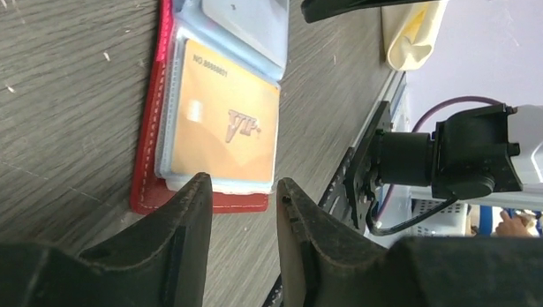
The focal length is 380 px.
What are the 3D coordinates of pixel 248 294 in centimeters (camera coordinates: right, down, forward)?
(-1.4, 8.1, 22.2)

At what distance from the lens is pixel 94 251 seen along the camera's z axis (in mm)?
75

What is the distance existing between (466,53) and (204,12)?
2.082 feet

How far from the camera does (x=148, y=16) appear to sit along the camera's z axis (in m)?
0.140

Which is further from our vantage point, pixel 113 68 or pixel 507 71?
pixel 507 71

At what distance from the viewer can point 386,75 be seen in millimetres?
563

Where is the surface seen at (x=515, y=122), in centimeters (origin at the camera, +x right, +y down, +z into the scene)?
(23.2, -3.0, 37.5)

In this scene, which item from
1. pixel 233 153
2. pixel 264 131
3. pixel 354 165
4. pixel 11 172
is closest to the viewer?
pixel 11 172

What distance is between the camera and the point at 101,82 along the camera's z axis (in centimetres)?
12.3

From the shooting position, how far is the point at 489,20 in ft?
2.040

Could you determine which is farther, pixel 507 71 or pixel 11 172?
pixel 507 71

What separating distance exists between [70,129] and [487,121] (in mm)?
394

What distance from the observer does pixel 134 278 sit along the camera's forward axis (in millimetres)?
50

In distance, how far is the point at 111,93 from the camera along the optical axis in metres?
0.127

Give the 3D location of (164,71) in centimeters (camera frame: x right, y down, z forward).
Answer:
(-4.1, -3.2, 14.2)

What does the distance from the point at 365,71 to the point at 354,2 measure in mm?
255

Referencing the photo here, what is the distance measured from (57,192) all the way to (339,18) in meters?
0.304

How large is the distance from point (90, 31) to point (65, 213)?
0.192ft

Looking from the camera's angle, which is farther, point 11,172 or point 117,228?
point 117,228

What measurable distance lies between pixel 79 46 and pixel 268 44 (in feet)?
0.353

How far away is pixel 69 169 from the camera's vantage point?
0.376 ft

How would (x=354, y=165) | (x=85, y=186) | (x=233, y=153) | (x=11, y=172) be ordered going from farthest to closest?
(x=354, y=165) > (x=233, y=153) > (x=85, y=186) > (x=11, y=172)

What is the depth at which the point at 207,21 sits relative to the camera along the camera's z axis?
0.507 feet
